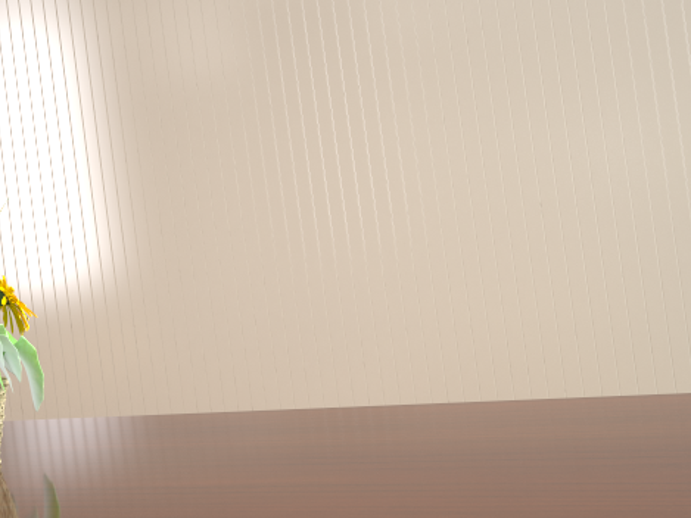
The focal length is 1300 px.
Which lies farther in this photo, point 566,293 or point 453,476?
point 566,293

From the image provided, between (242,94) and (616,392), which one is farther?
(242,94)

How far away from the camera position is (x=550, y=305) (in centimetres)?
383

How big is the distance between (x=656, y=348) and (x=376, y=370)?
84 cm

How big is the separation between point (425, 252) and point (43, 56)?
1.52 m

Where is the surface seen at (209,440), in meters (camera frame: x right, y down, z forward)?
(-0.14, 0.18, 1.32)

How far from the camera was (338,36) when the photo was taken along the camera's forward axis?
3984 mm

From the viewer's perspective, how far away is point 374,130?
397cm

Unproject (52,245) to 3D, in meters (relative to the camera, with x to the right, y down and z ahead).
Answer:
(-1.02, -0.05, 4.47)

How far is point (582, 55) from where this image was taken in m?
3.71

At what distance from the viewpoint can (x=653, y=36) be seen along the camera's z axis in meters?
3.63

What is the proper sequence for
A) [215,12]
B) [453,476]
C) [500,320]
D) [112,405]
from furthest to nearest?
1. [112,405]
2. [215,12]
3. [500,320]
4. [453,476]

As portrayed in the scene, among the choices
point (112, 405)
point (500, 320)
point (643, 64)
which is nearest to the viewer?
point (643, 64)

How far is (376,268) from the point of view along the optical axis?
13.2ft

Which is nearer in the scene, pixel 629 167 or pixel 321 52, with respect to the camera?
pixel 629 167

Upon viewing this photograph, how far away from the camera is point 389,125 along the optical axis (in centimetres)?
395

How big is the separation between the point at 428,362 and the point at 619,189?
2.55ft

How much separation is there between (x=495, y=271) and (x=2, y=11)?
1.96 meters

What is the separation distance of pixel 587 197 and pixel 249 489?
2.79 m

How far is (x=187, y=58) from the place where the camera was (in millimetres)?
4191

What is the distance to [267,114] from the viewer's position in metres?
4.10

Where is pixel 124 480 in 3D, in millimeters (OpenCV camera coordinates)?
(-200, 200, 1181)

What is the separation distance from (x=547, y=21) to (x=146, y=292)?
5.22ft
